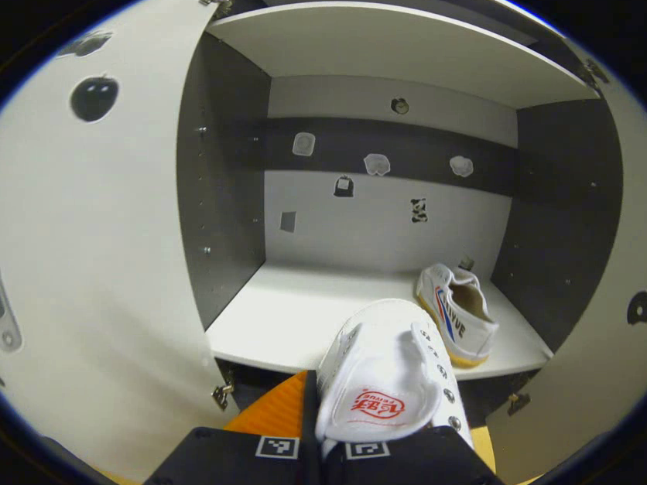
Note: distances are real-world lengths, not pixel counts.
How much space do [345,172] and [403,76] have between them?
0.754ft

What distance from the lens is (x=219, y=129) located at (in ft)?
0.824

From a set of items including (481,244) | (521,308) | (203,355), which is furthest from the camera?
(481,244)

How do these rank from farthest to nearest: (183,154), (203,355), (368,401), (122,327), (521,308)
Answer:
(521,308) > (203,355) > (183,154) > (122,327) > (368,401)

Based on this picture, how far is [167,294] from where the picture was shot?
0.614 ft

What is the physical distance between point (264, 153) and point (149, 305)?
13.56 inches

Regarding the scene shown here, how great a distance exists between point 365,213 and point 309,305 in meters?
0.206

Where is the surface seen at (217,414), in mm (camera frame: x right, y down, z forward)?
(-156, 285, 254)

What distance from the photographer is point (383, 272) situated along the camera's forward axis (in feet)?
1.571

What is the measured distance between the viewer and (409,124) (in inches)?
14.09

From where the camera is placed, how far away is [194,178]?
22.7cm

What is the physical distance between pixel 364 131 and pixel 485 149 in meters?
0.234

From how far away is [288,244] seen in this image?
1.591 ft

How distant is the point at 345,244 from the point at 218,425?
1.398ft

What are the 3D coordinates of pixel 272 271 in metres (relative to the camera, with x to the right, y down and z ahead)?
(-0.099, 0.062, 0.464)

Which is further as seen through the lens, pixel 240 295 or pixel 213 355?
pixel 240 295

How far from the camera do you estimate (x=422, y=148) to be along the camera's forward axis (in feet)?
1.226

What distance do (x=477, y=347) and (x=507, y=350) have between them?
0.083m

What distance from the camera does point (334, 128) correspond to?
14.73 inches

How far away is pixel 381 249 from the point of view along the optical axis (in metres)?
0.461

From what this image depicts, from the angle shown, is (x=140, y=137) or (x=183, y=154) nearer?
(x=140, y=137)

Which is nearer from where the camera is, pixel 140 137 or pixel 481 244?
pixel 140 137

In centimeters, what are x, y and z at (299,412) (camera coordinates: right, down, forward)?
(-1.0, 8.3, 8.2)
